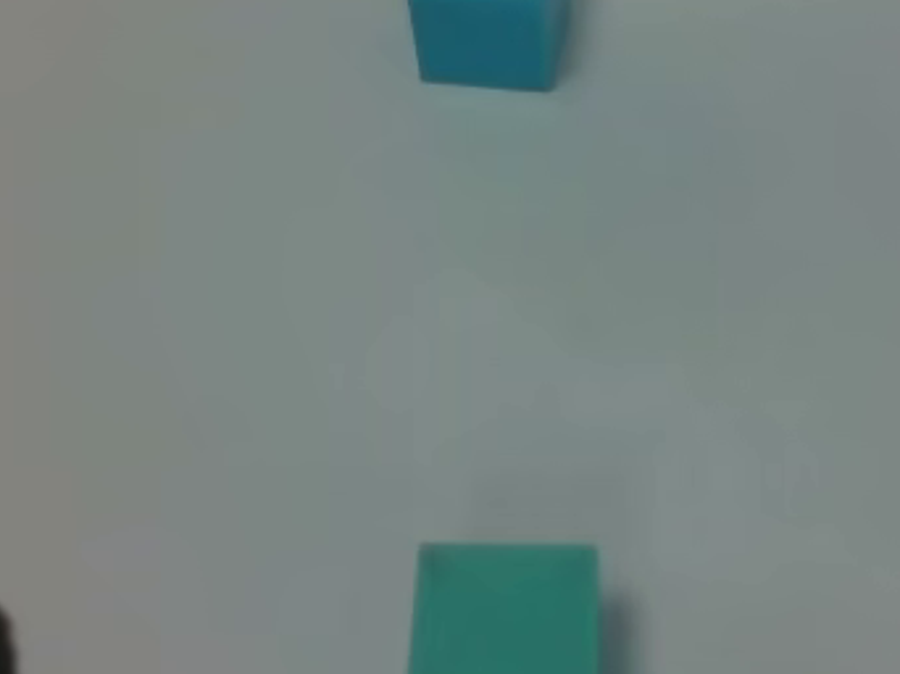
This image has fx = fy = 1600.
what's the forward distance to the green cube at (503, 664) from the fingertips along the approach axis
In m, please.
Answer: around 0.16 m
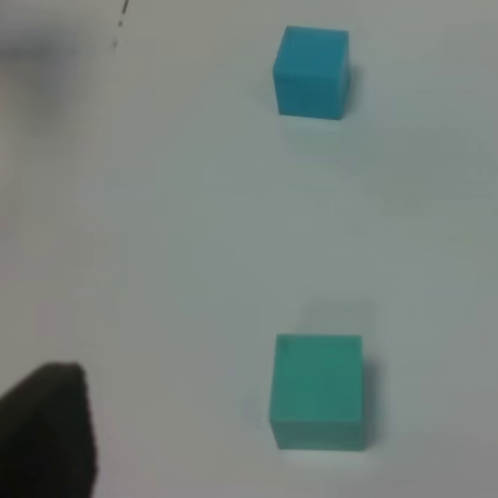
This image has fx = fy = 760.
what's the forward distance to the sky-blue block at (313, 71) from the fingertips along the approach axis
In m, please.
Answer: around 0.32 m
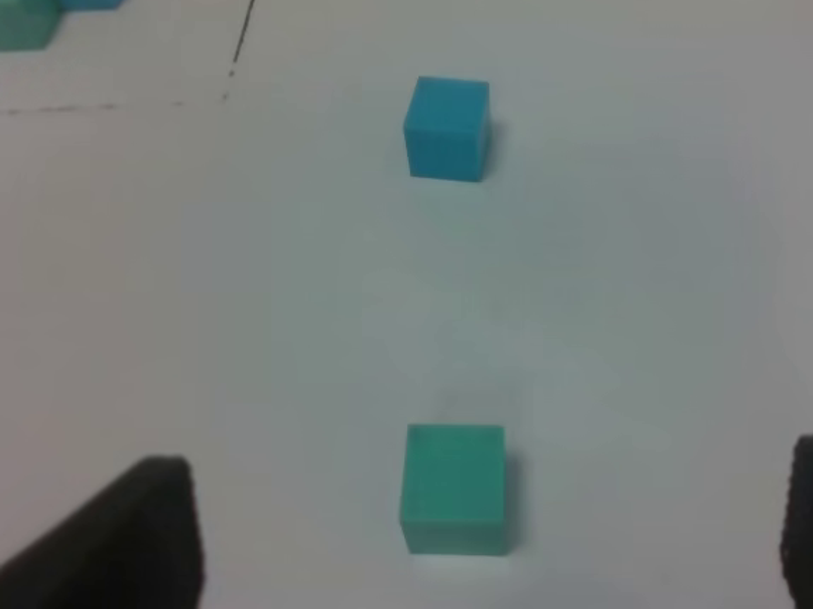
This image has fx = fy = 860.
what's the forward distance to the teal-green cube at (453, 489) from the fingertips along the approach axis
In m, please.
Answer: around 0.16 m
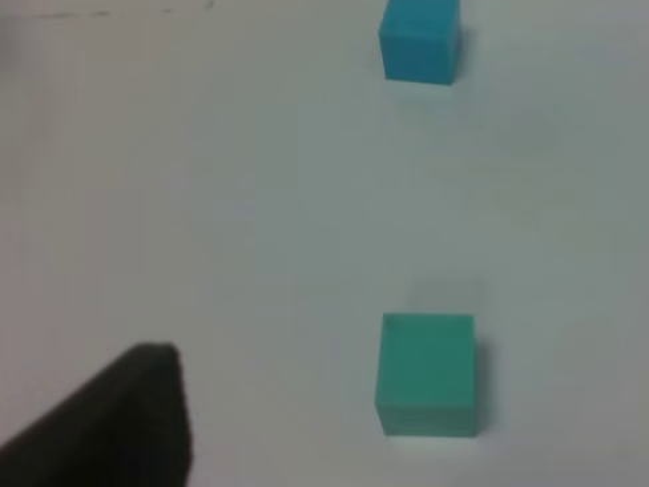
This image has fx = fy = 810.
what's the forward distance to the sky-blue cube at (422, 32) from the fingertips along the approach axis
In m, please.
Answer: around 0.32 m
